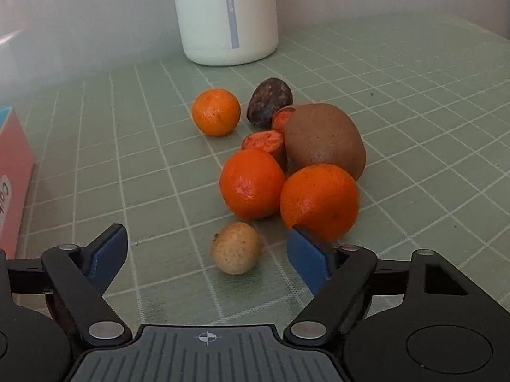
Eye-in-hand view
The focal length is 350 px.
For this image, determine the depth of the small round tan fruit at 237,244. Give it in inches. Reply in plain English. The z-distance from the camera to the small round tan fruit at 237,244 is 6.2 in.
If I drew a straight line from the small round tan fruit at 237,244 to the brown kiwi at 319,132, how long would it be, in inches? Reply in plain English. The segment joining the small round tan fruit at 237,244 and the brown kiwi at 319,132 has a length of 3.3 in.
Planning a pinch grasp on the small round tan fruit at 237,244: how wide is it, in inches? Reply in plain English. From the image, the width of the small round tan fruit at 237,244 is estimated at 1.0 in.
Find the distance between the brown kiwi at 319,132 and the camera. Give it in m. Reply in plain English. Relative to the camera, the brown kiwi at 319,132 sits at a depth of 0.196 m.
